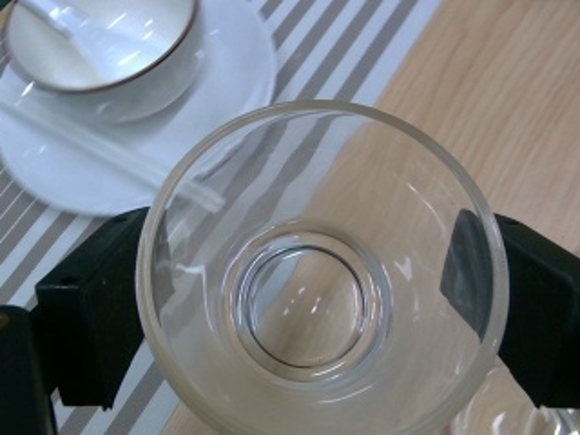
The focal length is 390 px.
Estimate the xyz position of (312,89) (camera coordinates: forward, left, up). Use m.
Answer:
(0.276, -0.016, 0.089)

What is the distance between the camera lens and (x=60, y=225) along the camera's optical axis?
10.00 inches

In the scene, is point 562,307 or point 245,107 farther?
point 245,107

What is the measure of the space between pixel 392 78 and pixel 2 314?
0.267 meters

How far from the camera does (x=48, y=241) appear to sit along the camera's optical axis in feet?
0.822

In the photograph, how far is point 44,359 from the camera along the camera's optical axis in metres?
0.062

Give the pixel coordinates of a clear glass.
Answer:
(323, 272)

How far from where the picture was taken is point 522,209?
0.238 metres

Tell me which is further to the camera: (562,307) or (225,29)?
(225,29)

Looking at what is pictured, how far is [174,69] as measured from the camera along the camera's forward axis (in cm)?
22.2

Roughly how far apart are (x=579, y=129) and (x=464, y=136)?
0.069 meters

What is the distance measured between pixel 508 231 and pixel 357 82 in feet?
0.695

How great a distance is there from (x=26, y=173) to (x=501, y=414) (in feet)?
1.027

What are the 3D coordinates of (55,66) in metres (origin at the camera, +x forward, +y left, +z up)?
(0.228, 0.141, 0.091)

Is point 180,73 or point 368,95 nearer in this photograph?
point 180,73

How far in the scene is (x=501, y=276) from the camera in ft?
0.261

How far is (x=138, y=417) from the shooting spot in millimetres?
212

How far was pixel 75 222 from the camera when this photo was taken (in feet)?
0.834
